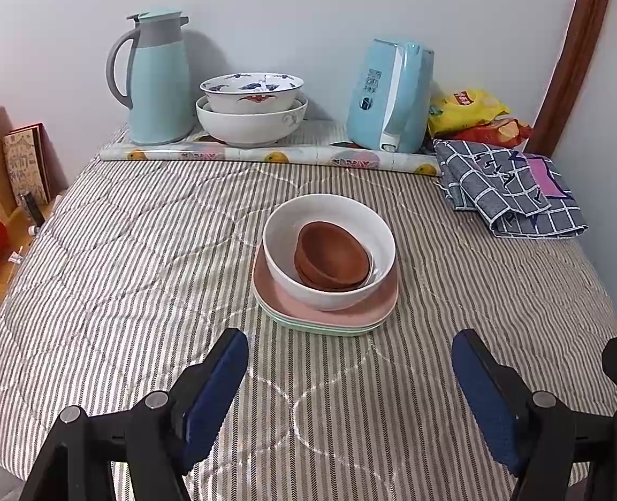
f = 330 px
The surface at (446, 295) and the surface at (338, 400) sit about eighteen centimetres from each other.
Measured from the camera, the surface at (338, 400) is twenty-seven centimetres away.
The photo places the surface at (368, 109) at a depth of fifty-one centimetres.
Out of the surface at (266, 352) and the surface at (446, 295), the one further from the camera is the surface at (446, 295).
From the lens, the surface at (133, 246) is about thirty-seven centimetres away.
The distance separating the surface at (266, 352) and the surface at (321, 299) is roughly eight centimetres.
